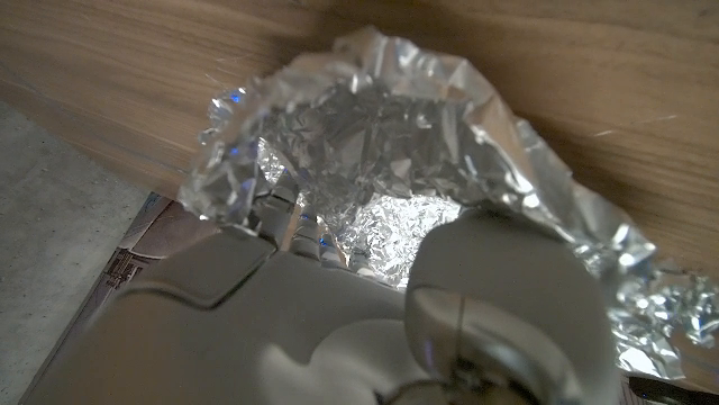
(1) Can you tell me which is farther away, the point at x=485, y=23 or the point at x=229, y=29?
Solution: point at x=229, y=29
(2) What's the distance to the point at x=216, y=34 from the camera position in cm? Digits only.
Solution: 11.8
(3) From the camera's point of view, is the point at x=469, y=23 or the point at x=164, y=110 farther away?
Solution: point at x=164, y=110
